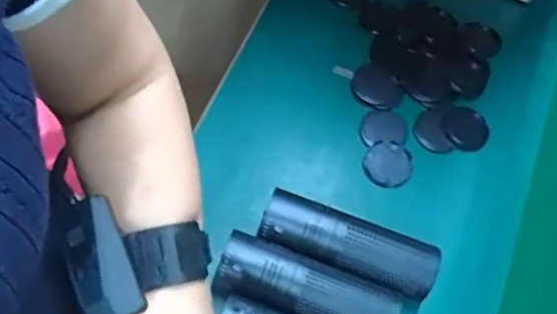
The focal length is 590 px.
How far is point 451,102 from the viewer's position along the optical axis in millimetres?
679

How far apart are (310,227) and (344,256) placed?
0.131ft

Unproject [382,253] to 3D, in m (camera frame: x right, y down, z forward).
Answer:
(0.093, 0.087, 0.549)

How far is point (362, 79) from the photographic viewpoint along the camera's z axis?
68.6cm

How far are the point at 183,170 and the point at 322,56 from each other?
1.219 feet

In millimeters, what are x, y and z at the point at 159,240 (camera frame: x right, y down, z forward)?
(-69, 48, 338)

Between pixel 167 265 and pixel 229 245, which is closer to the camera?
pixel 167 265

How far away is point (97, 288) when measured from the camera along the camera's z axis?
0.977 feet

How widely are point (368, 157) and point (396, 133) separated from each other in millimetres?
44

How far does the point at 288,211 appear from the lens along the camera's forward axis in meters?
0.554

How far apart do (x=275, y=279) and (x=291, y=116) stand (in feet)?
0.659

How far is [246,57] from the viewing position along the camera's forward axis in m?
0.671

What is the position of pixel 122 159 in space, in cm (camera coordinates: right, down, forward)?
(-9.1, 0.2, 33.6)

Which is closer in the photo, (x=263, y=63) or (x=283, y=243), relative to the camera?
(x=283, y=243)

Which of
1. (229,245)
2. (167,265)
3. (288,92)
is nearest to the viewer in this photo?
(167,265)

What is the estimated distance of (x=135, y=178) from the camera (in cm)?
33.9

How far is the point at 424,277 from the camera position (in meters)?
0.552

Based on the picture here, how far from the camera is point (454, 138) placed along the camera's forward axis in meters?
0.667

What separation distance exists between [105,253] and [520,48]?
0.614 metres

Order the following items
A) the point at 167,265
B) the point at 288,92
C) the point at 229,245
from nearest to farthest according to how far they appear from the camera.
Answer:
the point at 167,265
the point at 229,245
the point at 288,92

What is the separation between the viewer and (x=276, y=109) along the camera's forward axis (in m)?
0.657

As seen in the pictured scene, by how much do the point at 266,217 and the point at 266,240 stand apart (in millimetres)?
21
